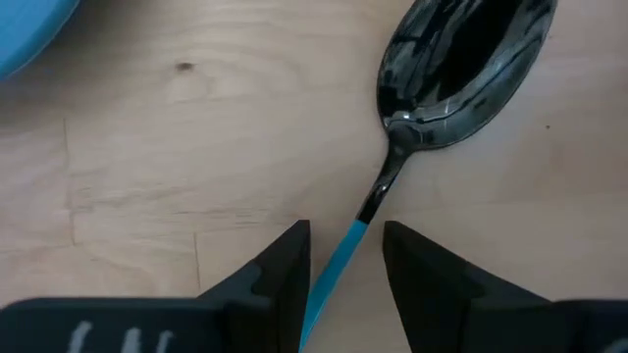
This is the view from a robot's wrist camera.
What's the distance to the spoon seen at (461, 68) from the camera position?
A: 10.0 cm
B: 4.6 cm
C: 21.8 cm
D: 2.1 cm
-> A
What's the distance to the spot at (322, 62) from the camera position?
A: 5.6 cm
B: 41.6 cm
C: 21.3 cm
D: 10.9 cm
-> D
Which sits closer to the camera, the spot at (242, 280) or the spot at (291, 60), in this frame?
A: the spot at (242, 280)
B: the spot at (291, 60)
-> A
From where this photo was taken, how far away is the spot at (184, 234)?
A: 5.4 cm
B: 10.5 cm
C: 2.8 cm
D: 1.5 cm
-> B
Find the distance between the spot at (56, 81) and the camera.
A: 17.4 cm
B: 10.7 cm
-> B
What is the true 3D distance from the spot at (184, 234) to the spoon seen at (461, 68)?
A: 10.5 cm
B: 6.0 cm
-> A
